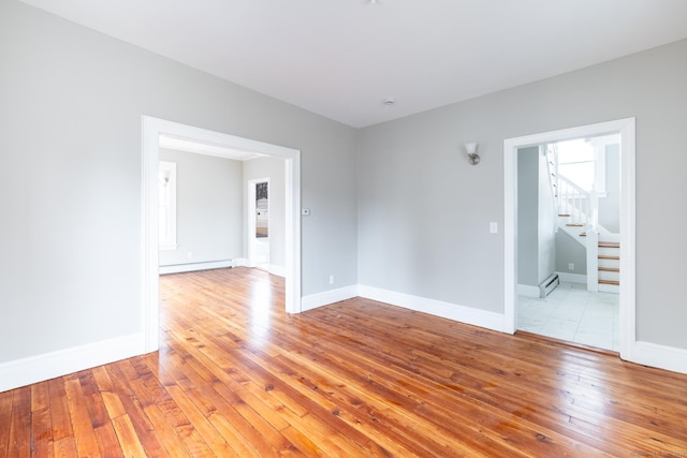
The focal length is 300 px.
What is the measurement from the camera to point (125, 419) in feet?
5.99

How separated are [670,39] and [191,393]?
464cm

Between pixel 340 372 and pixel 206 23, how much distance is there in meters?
2.94

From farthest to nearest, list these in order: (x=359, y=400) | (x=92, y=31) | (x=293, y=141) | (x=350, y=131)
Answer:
(x=350, y=131), (x=293, y=141), (x=92, y=31), (x=359, y=400)

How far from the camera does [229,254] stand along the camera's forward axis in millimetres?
7461

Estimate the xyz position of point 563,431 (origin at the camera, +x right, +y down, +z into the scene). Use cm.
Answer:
(129, 120, 174)

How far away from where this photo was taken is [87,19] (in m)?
2.29

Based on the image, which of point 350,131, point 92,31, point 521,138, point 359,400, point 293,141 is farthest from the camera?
point 350,131

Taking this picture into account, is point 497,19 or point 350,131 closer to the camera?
point 497,19

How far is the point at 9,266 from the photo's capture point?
2.10 meters

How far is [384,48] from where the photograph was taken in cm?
254

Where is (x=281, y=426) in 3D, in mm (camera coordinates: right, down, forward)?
(-373, 1193, 1783)

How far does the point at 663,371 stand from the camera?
2.44m

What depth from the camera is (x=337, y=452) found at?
158 cm

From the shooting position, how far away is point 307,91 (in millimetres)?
3422

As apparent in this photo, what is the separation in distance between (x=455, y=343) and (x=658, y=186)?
2.24m

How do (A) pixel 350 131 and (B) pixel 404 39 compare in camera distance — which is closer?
(B) pixel 404 39

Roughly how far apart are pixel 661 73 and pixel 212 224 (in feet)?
24.9

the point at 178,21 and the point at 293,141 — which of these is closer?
the point at 178,21

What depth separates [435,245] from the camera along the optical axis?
12.9ft

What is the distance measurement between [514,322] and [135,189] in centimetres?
407

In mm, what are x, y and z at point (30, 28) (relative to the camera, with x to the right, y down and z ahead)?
(-2288, -1468, 2158)

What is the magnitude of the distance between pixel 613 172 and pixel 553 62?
642 centimetres
